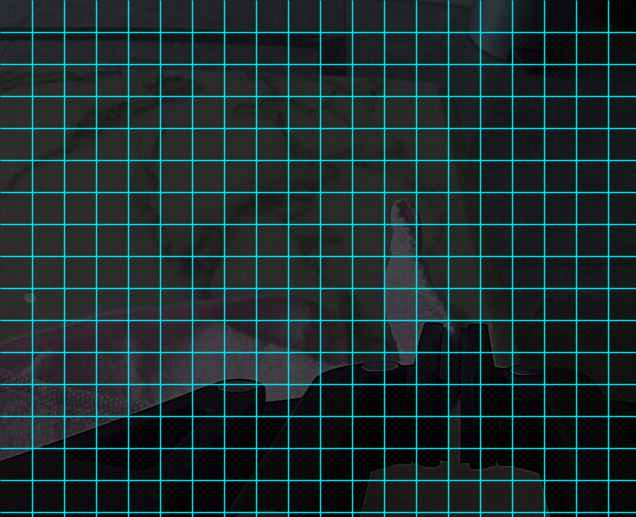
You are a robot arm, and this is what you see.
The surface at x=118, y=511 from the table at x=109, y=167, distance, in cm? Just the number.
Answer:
52.4
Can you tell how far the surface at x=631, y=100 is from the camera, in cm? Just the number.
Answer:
138.1
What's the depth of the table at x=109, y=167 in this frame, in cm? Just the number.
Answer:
55.2
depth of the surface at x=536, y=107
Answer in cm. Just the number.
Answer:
133.3
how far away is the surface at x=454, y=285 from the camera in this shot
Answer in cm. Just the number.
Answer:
48.8
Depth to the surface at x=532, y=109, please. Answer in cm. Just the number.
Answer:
132.5
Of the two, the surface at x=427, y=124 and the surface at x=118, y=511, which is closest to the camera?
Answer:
surface at x=118, y=511
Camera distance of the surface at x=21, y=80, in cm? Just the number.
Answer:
62.4
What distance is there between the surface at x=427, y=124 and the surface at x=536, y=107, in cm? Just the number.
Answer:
83.0
